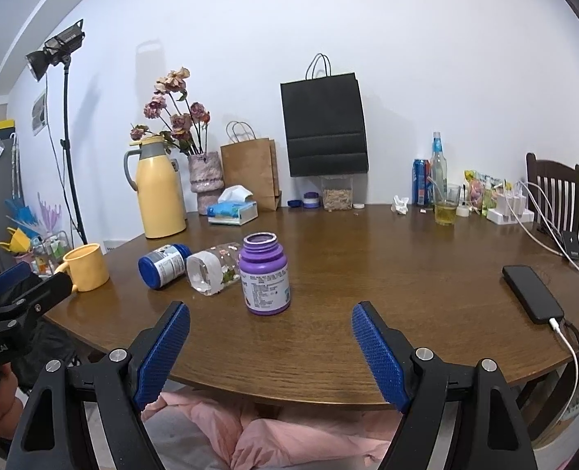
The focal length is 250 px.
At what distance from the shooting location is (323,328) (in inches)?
11.22

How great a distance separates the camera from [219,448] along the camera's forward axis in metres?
0.258

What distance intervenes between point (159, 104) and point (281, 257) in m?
0.720

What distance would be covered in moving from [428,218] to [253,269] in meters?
0.584

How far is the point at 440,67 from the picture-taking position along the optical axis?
64.0cm

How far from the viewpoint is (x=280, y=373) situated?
0.728ft

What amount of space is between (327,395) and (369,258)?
0.989 feet

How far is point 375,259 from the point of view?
450 millimetres

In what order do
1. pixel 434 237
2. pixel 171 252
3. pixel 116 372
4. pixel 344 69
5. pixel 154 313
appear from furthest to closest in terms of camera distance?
pixel 344 69 > pixel 434 237 > pixel 171 252 > pixel 154 313 > pixel 116 372

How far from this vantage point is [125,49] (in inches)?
32.49

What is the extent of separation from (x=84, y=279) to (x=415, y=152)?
3.358ft

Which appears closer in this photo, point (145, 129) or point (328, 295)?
point (328, 295)

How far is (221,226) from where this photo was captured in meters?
0.746

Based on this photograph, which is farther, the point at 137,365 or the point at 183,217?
the point at 183,217

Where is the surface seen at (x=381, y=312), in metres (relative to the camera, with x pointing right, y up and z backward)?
(0.120, -0.099, -0.301)

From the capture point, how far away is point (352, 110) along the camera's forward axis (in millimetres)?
673

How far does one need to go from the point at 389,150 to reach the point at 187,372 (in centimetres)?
86.3

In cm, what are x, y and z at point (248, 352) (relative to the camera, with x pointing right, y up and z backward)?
(-4.3, -12.9, -25.3)

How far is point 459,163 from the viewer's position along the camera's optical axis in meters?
0.748

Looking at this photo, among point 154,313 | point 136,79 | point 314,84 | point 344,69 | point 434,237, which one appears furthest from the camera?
point 136,79

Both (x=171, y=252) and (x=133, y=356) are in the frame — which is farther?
(x=171, y=252)

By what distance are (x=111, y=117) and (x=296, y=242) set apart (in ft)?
3.940

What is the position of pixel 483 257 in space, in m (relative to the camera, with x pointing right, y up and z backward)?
(0.393, -0.045, -0.394)
